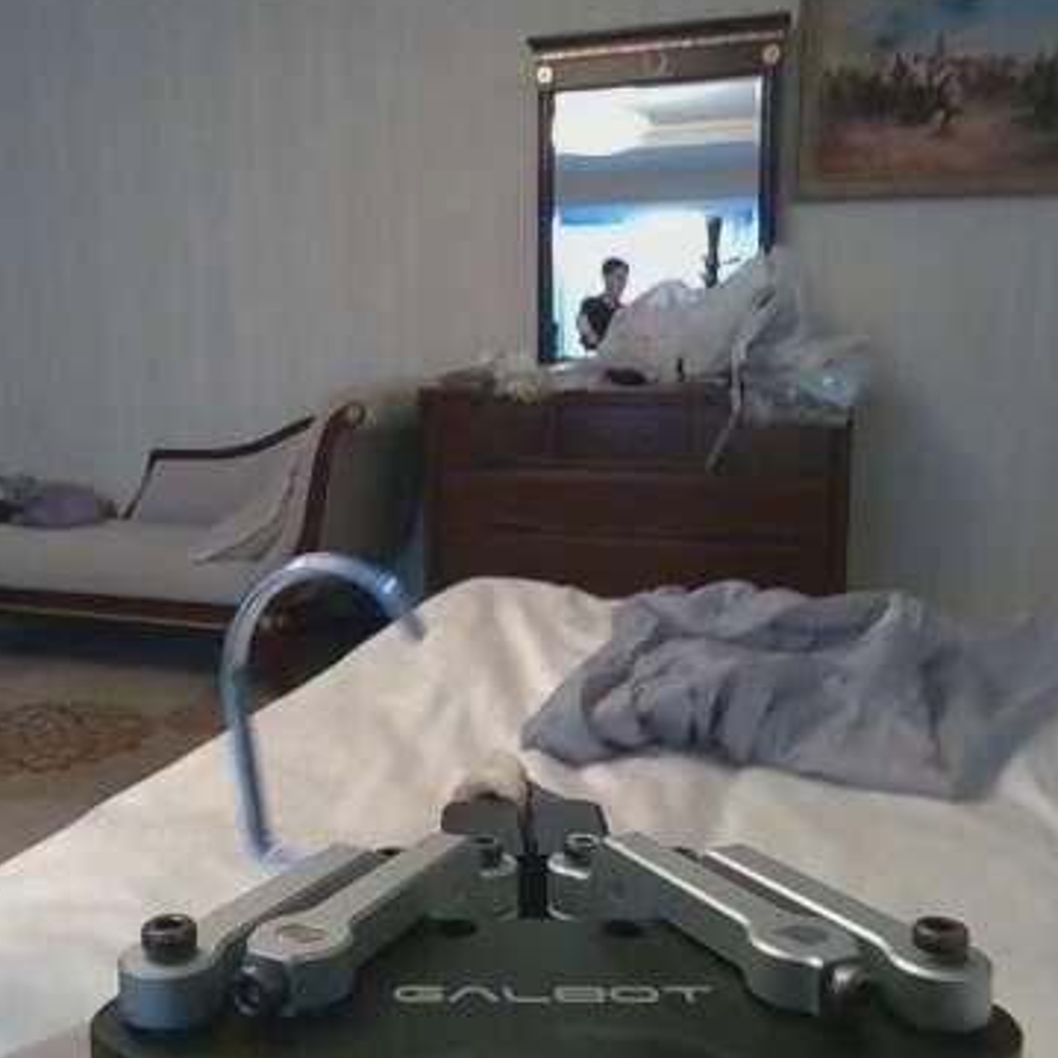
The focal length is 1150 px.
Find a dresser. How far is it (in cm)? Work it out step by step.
Location: (583, 489)
Endpoints: (428, 485), (848, 495)
Size in pixels = √((848 - 428)² + (495 - 485)²) = 420 px
Actual size ≈ 113.2 cm
Distance = focal length × actual size / size in pixels = 1150 × 113.2 / 420 = 310.0 cm
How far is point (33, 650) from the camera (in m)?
3.775
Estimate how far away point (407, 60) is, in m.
3.616
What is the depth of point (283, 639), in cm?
330.8
